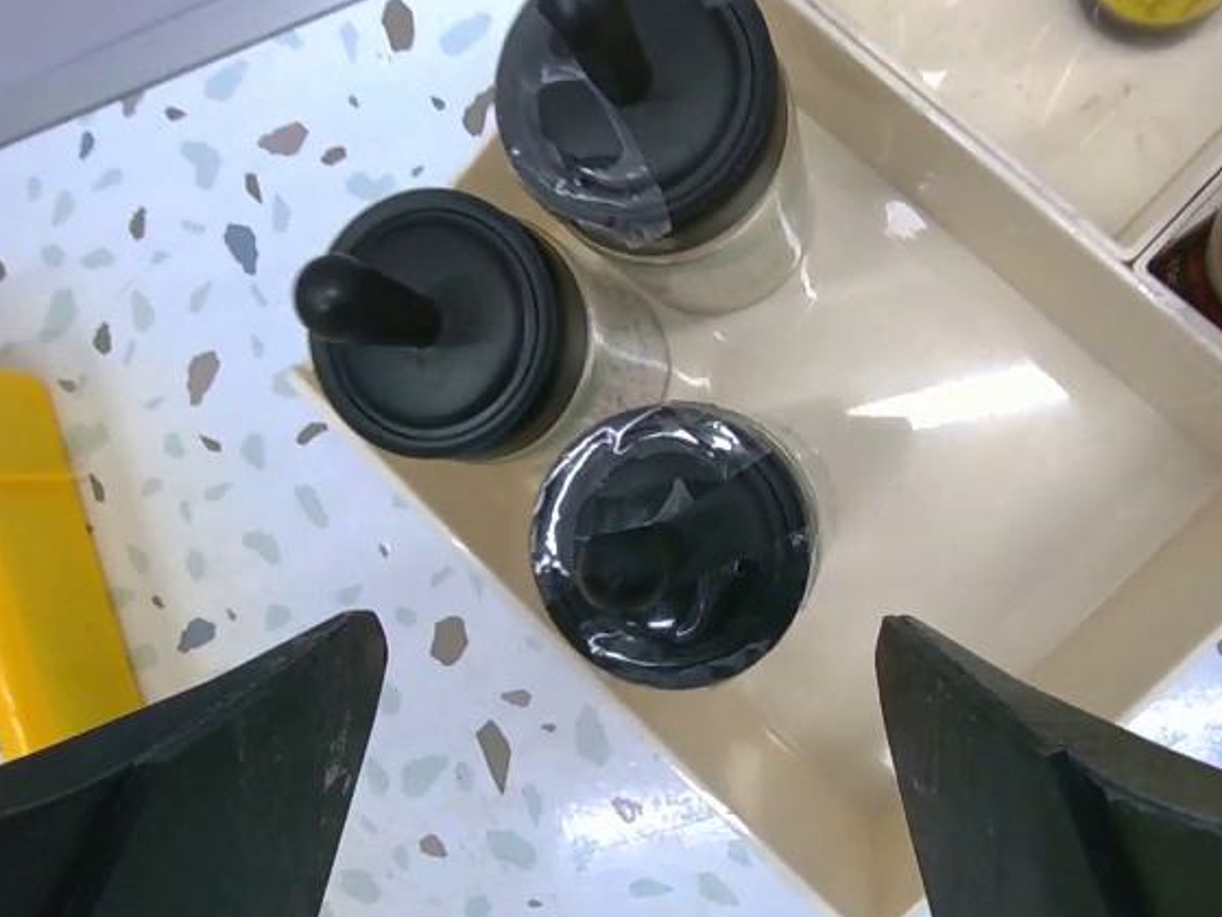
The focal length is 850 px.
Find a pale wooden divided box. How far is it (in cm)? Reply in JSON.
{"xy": [1065, 477], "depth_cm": 26.7}
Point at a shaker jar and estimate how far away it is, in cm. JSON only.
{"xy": [644, 99], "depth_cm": 17.6}
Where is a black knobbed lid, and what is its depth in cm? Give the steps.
Location: (673, 536)
Endpoints: (673, 405), (673, 688)
Apparent span = 688 - 405 = 283 px
True span ~ 6.0 cm
Depth = focal length * true span / apparent span = 850 * 6.0 / 283 = 18.0 cm
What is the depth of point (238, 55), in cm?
32.7
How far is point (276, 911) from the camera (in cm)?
10.6
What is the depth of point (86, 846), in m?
0.071
